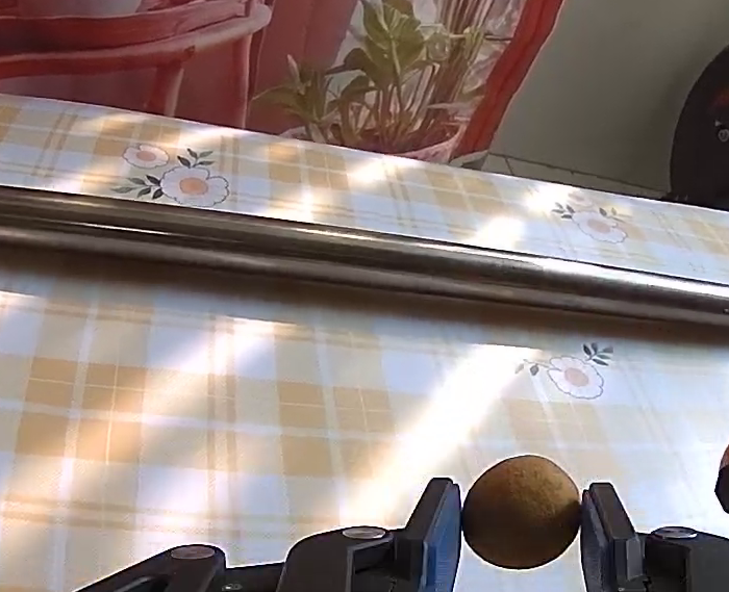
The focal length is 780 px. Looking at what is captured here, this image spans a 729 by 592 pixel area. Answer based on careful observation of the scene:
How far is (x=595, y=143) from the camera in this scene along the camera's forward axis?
1545 millimetres

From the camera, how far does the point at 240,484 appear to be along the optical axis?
271 millimetres

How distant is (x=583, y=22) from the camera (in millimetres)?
1373

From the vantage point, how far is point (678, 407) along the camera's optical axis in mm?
364

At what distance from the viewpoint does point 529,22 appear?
989 mm

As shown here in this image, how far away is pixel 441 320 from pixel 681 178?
119.5 centimetres

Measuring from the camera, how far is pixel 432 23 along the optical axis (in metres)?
0.88

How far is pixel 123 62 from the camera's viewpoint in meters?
0.63

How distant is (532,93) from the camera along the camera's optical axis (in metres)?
1.46

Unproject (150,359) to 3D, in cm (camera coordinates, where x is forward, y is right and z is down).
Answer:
(30.5, -8.7, 2.5)

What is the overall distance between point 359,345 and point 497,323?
0.08 meters

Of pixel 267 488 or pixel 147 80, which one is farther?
pixel 147 80

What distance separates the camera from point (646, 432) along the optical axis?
1.133 feet

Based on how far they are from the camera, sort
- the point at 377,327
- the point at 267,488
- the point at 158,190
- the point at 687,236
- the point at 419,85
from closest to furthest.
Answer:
the point at 267,488 < the point at 377,327 < the point at 158,190 < the point at 687,236 < the point at 419,85

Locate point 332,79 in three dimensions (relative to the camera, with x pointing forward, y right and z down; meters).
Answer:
(0.853, -0.041, -0.241)

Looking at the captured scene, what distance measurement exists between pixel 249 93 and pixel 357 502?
0.59 meters

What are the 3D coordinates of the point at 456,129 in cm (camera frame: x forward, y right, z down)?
(102.8, 12.0, -22.4)

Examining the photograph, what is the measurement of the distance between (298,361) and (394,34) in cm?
62.3

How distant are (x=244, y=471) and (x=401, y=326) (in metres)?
0.12

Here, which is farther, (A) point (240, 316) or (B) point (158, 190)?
(B) point (158, 190)

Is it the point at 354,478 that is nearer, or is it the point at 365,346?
the point at 354,478

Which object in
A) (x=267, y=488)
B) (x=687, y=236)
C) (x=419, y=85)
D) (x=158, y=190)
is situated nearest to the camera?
(x=267, y=488)

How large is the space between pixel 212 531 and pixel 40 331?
11.4 centimetres
